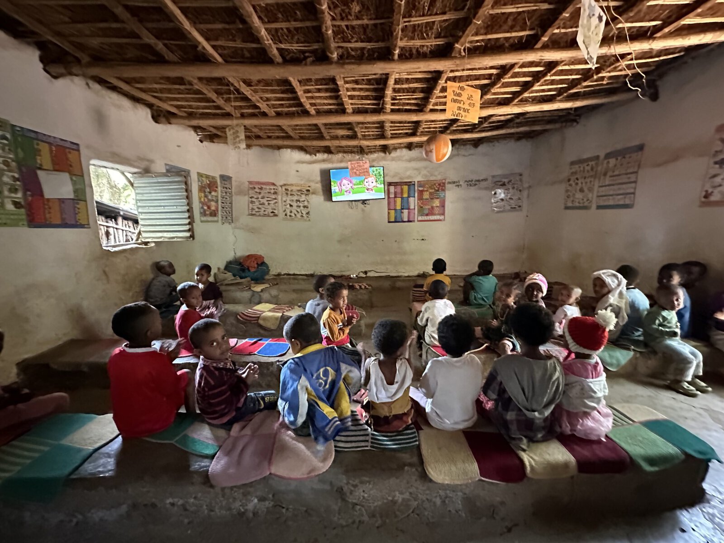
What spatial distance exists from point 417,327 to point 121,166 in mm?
4039

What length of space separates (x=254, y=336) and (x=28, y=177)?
2728mm

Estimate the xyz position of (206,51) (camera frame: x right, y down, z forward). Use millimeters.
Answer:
(-1318, -1862, 2893)

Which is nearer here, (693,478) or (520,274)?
(693,478)

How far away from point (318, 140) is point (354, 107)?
168 cm

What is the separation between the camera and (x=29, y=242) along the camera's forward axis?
300 cm

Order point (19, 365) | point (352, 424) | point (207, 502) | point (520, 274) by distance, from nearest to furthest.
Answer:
point (207, 502), point (352, 424), point (19, 365), point (520, 274)

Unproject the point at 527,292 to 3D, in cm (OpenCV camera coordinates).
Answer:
(158, 21, 326)

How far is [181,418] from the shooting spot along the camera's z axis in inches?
86.3

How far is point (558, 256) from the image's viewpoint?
597 cm

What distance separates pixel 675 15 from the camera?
2.72m

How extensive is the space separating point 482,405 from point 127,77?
433 centimetres

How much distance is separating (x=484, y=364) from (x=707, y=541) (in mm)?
1766

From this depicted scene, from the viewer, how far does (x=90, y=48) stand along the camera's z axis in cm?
301

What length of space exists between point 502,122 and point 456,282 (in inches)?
111

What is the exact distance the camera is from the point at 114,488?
1771 millimetres

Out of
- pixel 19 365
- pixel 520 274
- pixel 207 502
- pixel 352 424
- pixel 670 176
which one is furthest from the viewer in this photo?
pixel 520 274

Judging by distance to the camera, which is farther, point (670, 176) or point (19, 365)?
point (670, 176)

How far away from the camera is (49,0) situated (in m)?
2.33

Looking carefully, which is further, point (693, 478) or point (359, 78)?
point (359, 78)

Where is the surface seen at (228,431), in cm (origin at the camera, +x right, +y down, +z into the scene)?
(-82, 98, 209)

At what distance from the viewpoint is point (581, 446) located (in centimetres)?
190

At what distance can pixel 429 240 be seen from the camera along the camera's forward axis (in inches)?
283
